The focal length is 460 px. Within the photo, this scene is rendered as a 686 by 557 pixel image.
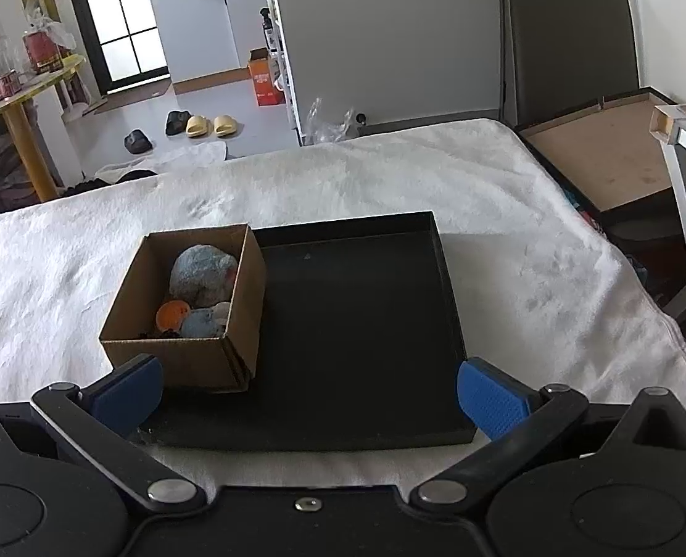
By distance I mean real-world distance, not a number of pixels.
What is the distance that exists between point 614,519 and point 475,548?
20mm

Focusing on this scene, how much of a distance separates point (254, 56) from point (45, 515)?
2.330 metres

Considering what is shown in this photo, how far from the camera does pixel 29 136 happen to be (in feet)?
3.517

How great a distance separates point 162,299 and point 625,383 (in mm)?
558

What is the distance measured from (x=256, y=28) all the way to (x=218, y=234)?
230.9cm

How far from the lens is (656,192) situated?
575 mm

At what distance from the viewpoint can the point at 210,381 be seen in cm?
43.6

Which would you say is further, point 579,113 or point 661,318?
point 579,113

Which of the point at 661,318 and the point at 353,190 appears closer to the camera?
the point at 661,318

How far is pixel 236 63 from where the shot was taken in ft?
8.223

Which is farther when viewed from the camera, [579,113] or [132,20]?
[132,20]

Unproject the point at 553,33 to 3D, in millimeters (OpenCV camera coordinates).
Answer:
(455, -505, 793)

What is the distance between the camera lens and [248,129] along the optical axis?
200.2 cm

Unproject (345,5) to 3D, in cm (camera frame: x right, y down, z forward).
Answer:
(2.4, -96.0, 141.4)

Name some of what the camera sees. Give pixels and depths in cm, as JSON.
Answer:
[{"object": "smaller blue-and-white soft toy", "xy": [203, 321], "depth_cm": 47.5}, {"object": "black tray", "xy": [357, 335], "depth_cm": 50.2}, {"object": "orange ball", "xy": [171, 314], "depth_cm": 51.1}, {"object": "big blue-grey plush toy", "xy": [200, 273], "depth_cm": 50.5}, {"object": "cardboard box", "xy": [173, 355], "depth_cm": 41.2}]

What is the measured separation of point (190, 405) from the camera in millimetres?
445

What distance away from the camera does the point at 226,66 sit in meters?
2.499

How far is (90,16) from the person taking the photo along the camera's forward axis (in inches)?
95.44
